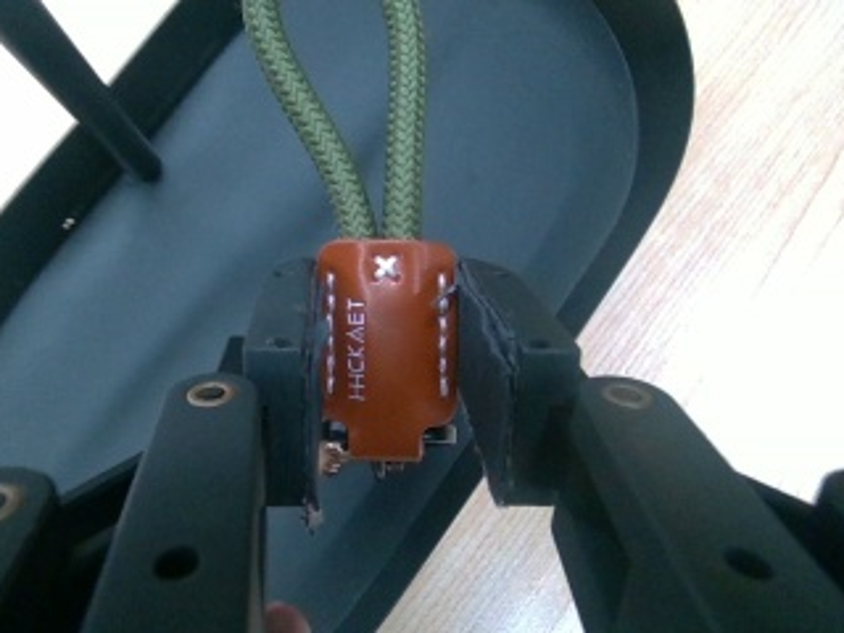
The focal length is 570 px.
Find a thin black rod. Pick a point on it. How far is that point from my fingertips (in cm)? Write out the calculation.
Where the fingertips would meet: pixel (376, 292), depth ~ 10.8 cm
Thin black rod: pixel (61, 77), depth ~ 12.9 cm
Forward = object depth - fingertip depth = 12.9 - 10.8 = 2.1 cm
Right of the fingertips ~ -7.0 cm
Down from the fingertips ~ -4.9 cm
Total distance = sqrt(forward**2 + right**2 + down**2) = sqrt(2.1**2 + (-7.0)**2 + (-4.9)**2) = 8.8 cm
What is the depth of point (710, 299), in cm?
19.3
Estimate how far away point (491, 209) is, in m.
0.196
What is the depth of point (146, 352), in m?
0.187
